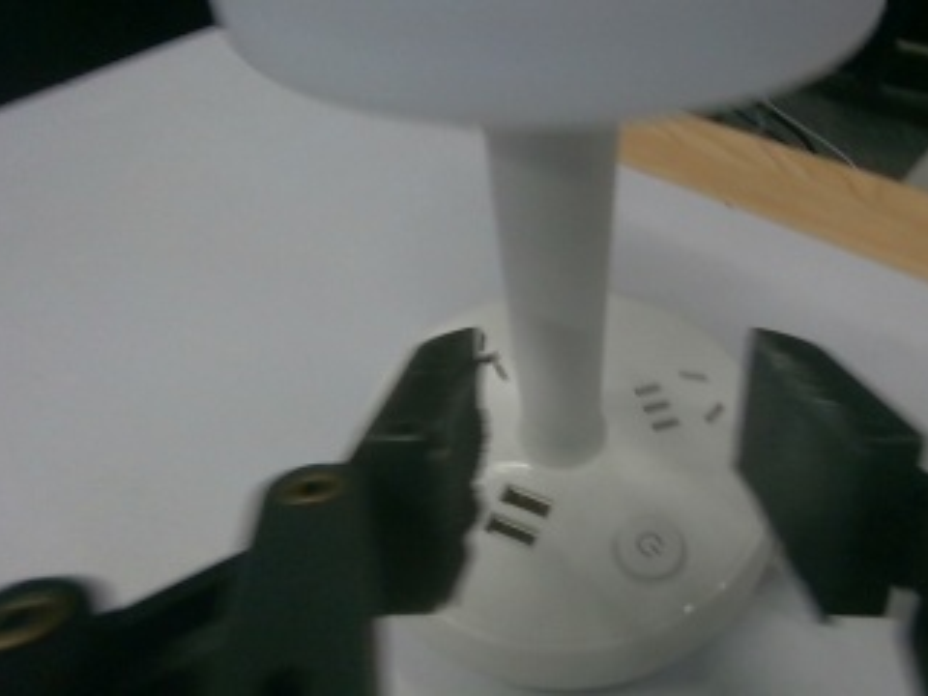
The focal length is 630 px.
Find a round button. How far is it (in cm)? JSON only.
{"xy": [651, 549], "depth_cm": 14.9}
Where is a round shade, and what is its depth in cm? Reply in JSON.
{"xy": [471, 62], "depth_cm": 6.0}
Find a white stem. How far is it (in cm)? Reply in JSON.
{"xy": [552, 166], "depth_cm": 10.4}
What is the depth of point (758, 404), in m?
0.093
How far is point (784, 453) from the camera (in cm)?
8.5
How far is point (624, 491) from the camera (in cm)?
15.9
